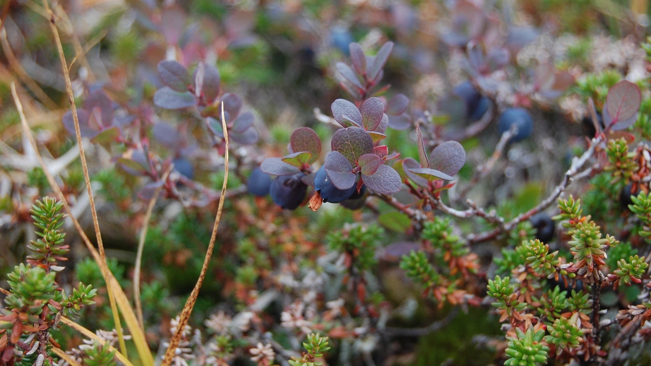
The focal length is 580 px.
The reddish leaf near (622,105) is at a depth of 13.2 cm.
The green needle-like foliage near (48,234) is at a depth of 11.7 cm.
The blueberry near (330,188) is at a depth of 11.4 cm.
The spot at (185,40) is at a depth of 18.9 cm.
